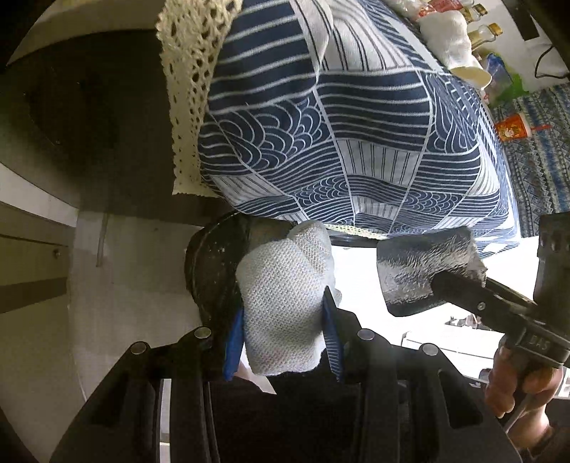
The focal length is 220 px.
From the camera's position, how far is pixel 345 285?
3.555 ft

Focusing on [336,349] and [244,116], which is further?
[244,116]

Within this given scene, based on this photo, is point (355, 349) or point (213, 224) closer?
point (355, 349)

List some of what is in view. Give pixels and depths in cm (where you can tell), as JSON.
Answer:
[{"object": "white crumpled paper towel", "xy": [285, 299], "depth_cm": 9.7}, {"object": "dark round trash bin", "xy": [213, 270], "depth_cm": 39.4}, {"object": "red cup", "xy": [513, 128]}]

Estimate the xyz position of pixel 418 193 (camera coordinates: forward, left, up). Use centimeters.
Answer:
(21.1, -14.8, 5.0)

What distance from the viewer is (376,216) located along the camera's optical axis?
35.3 centimetres

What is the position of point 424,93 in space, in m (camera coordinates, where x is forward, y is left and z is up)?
(0.090, -0.083, 0.086)

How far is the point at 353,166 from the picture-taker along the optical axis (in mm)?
207

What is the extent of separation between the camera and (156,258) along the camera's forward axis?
74.0cm

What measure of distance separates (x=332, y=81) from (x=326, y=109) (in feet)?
0.10

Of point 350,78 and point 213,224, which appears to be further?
point 213,224

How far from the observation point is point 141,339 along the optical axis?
2.210ft

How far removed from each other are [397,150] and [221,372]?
0.18 metres

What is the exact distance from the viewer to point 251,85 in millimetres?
90

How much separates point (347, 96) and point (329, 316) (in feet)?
0.39

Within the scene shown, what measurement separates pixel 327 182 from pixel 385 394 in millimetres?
231

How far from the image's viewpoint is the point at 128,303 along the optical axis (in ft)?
2.20

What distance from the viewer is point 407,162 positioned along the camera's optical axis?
15.9 cm
